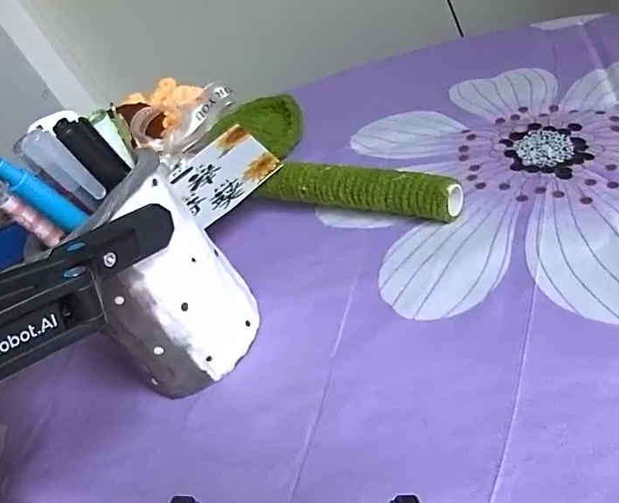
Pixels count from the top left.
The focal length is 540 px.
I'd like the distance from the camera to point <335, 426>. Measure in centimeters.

19.6 cm

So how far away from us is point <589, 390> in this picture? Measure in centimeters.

16.1 cm

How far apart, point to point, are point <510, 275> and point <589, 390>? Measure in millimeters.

66 mm

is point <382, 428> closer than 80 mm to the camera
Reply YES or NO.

NO

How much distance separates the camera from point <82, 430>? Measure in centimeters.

26.6 cm

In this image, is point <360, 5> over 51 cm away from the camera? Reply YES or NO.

YES

